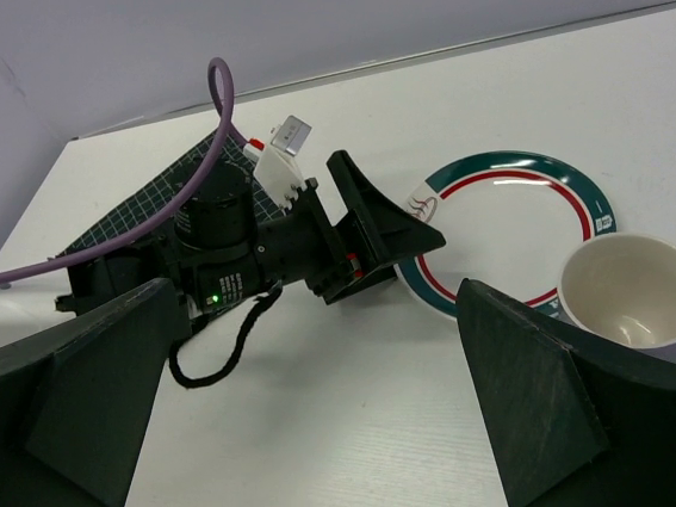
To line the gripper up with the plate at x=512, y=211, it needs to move twenty centimetres right.
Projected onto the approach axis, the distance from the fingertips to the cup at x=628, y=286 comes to ten centimetres.
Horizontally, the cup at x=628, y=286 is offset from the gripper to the right.
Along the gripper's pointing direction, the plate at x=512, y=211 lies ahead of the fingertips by twenty-three centimetres.
